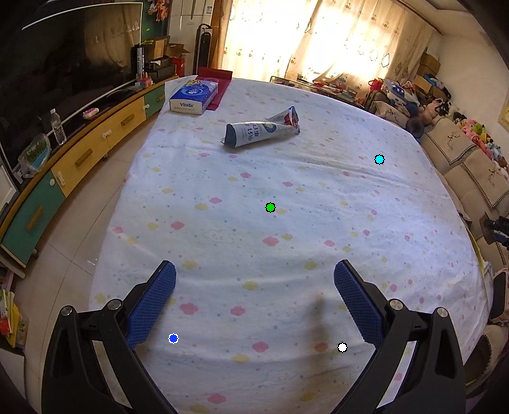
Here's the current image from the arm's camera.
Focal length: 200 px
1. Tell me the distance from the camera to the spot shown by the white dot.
4.0 inches
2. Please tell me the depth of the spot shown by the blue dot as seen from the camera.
3.6 inches
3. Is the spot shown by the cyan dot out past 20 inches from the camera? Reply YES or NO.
NO
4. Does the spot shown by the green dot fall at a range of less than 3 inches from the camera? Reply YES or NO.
NO
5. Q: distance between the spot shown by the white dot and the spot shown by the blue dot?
4.5 inches
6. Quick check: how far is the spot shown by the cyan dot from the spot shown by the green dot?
9.9 inches
